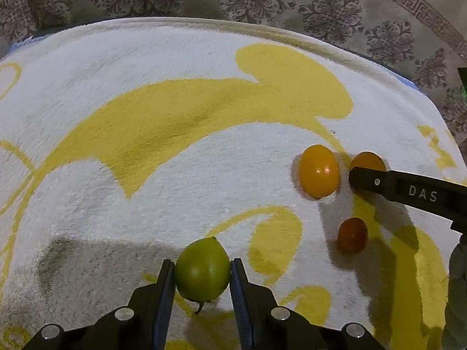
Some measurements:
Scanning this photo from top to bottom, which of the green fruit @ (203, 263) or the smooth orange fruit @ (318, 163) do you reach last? The green fruit
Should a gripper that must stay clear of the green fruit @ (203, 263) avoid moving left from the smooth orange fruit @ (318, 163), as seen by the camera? Yes
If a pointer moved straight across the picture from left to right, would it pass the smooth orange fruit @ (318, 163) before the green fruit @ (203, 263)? No
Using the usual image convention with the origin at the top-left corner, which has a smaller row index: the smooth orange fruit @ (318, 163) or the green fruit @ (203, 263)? The smooth orange fruit
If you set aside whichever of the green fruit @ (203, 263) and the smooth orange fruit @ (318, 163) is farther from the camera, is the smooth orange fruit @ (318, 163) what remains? No
